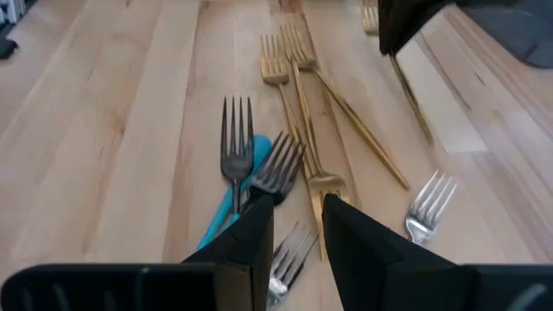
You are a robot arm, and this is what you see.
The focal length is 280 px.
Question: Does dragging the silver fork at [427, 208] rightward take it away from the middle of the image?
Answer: yes

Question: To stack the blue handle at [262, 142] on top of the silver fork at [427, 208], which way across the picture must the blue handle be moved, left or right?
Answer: right

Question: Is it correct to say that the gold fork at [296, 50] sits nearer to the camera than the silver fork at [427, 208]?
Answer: no

